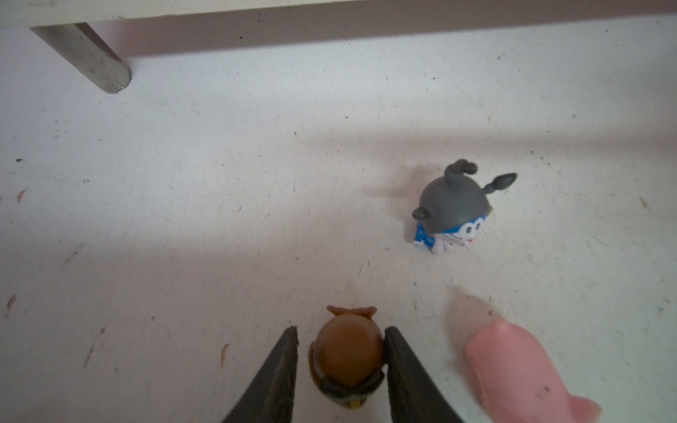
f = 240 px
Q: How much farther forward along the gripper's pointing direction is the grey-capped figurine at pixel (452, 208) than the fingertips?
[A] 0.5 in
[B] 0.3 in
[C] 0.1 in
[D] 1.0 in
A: [D] 1.0 in
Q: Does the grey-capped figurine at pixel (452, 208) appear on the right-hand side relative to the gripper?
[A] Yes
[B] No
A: [A] Yes
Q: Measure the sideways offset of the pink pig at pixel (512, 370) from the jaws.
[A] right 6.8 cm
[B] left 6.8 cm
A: [A] right 6.8 cm
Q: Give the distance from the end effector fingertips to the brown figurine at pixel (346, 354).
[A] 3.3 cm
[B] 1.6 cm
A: [B] 1.6 cm
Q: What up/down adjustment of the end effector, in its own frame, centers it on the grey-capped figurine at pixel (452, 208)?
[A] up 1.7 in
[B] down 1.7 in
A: [A] up 1.7 in
